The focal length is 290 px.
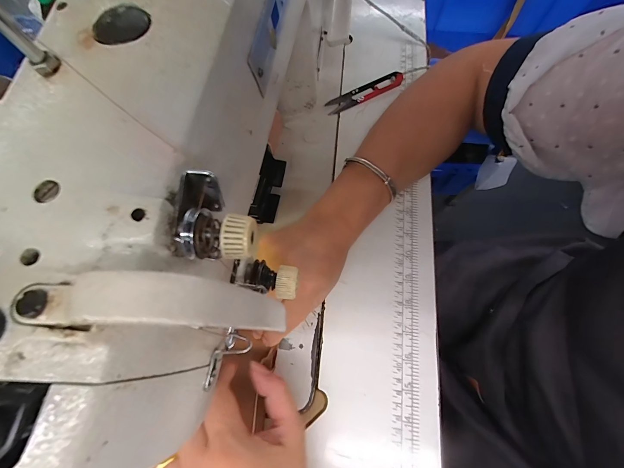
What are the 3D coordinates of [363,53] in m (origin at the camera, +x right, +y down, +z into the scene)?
(0.073, -0.254, 0.408)

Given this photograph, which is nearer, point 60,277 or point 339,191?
point 60,277

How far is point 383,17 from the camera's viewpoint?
362mm

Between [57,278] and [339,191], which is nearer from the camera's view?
[57,278]

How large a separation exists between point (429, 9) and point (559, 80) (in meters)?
0.542

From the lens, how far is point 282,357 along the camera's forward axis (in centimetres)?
27.8

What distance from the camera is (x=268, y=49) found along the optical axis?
0.512ft

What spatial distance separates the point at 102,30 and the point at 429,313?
12.07 inches

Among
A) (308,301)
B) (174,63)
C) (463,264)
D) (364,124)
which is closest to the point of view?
(174,63)

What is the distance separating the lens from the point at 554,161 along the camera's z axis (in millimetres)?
265

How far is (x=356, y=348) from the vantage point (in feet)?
0.917

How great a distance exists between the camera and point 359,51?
0.405 m

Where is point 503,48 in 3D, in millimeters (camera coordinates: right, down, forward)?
(178, -172, 268)

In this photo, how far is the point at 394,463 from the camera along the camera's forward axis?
24.8 cm

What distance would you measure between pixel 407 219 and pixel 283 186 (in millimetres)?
145

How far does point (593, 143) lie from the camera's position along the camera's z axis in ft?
0.766

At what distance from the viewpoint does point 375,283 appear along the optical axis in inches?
11.74

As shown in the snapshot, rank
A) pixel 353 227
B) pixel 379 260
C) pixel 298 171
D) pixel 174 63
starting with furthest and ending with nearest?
pixel 298 171, pixel 379 260, pixel 353 227, pixel 174 63

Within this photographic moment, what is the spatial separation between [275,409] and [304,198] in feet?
0.676

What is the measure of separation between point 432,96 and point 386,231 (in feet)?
0.470

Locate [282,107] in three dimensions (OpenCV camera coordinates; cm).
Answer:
(-3.6, -15.4, 35.1)

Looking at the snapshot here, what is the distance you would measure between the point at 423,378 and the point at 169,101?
0.951 ft
